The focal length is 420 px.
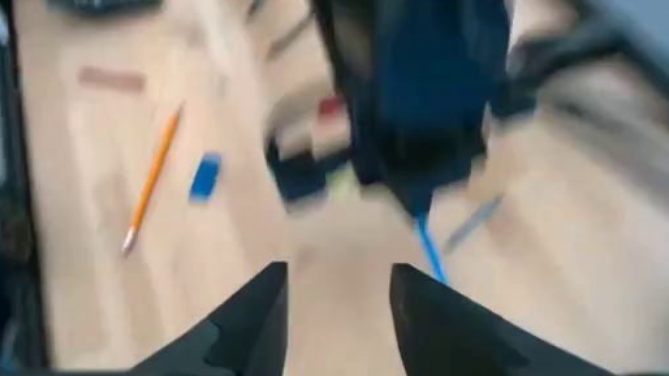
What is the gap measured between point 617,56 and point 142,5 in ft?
2.040

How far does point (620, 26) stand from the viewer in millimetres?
537

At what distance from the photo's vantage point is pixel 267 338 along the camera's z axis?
0.070 meters

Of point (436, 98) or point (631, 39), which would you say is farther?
point (631, 39)

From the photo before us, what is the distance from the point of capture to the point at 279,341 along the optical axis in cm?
8.4

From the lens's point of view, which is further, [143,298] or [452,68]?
[143,298]

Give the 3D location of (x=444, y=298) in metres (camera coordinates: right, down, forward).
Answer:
(0.021, 0.021, 0.082)

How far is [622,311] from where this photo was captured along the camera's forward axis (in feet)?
1.337

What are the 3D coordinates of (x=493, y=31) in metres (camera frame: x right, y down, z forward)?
(0.066, -0.065, 0.184)

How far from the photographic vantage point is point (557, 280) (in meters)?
0.418

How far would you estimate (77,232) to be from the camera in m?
0.409

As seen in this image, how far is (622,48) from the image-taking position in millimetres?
560

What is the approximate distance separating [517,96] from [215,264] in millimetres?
295

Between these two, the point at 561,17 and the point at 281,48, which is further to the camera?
the point at 561,17

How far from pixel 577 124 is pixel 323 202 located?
311 millimetres

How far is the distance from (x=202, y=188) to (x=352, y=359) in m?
0.229

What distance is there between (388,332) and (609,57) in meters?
0.454

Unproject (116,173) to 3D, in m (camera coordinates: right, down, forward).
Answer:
(-0.236, -0.016, 0.442)

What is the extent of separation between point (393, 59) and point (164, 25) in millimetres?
474

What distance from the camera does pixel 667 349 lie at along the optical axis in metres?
0.393

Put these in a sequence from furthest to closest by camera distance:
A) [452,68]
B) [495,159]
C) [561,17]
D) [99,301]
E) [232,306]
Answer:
[561,17] → [495,159] → [99,301] → [452,68] → [232,306]

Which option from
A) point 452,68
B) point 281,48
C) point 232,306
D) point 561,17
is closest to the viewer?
point 232,306

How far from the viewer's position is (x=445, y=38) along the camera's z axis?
17.9cm
